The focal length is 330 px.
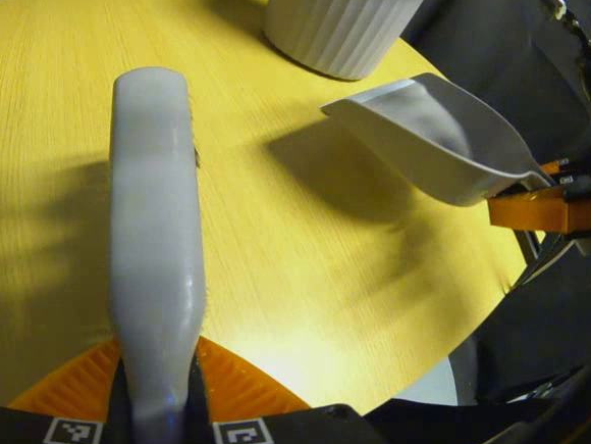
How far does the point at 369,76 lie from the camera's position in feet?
1.512

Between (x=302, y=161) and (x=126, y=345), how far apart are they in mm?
250

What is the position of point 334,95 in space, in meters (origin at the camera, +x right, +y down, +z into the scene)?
(0.062, -0.176, 0.392)

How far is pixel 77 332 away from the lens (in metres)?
0.158

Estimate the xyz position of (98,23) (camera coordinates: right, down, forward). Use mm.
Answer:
(-227, -295, 291)

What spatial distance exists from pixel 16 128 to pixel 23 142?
0.074ft

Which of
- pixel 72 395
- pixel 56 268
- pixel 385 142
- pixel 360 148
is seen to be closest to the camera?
pixel 72 395

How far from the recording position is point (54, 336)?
14.9cm

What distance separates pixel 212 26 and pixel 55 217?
14.76 inches

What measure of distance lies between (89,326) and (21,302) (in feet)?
0.159

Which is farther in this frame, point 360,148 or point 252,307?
point 360,148

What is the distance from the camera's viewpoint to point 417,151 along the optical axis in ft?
0.727

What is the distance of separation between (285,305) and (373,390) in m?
0.121

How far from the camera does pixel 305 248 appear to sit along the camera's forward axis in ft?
0.861

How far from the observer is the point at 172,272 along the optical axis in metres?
0.101

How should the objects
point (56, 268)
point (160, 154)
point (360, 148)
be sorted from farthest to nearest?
point (360, 148)
point (56, 268)
point (160, 154)

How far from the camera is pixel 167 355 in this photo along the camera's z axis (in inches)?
3.72

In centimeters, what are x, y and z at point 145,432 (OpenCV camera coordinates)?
(-4.0, 8.5, 8.3)

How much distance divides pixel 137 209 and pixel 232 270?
13.3 centimetres

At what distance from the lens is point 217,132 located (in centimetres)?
28.1

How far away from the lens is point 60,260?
170mm

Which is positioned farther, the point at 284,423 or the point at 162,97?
the point at 162,97

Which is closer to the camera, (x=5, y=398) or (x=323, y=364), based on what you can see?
(x=5, y=398)
